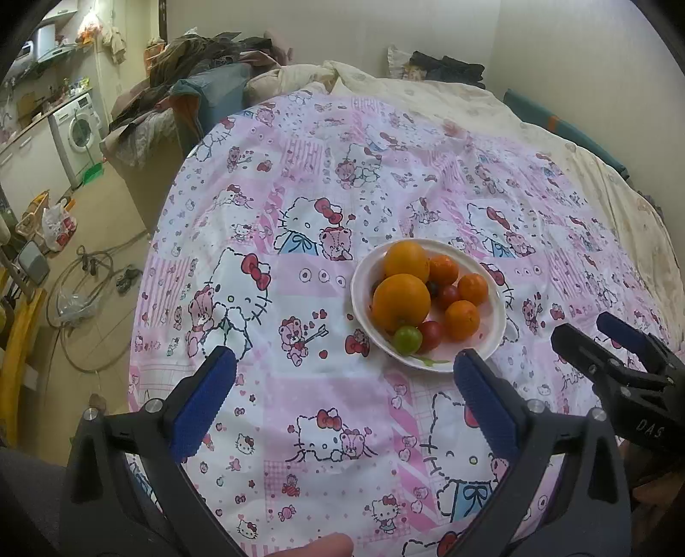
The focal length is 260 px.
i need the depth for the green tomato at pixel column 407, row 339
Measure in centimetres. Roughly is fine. Somewhere near 25 centimetres.
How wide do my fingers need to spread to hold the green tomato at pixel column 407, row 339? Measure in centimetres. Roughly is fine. About 3 centimetres.
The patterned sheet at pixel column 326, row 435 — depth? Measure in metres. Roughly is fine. Approximately 0.20 metres.
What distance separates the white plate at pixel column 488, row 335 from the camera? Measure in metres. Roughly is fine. The white plate at pixel column 488, row 335 sits about 0.28 metres away.
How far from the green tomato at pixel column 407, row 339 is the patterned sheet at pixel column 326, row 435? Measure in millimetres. Approximately 120 millimetres.
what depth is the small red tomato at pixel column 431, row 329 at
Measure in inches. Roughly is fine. The small red tomato at pixel column 431, row 329 sits about 11 inches away.
